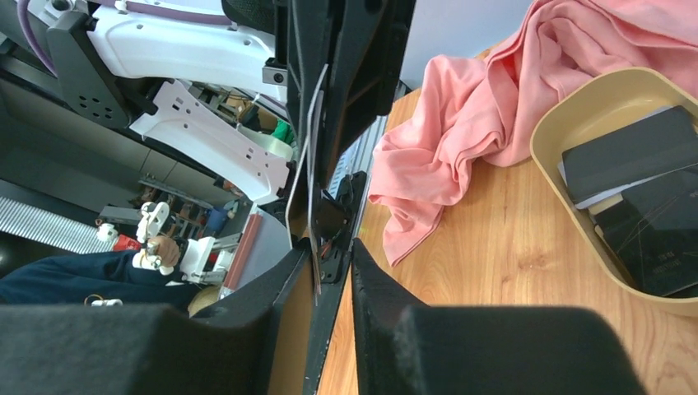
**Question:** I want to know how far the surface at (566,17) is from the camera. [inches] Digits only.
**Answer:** 12.6

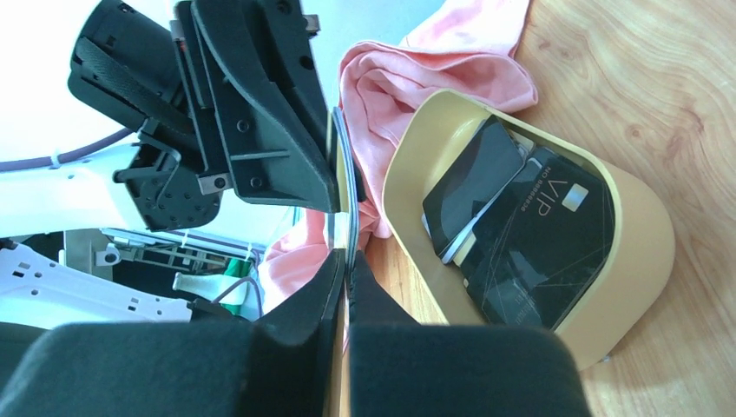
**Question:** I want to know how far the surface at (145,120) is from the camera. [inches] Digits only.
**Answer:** 10.3

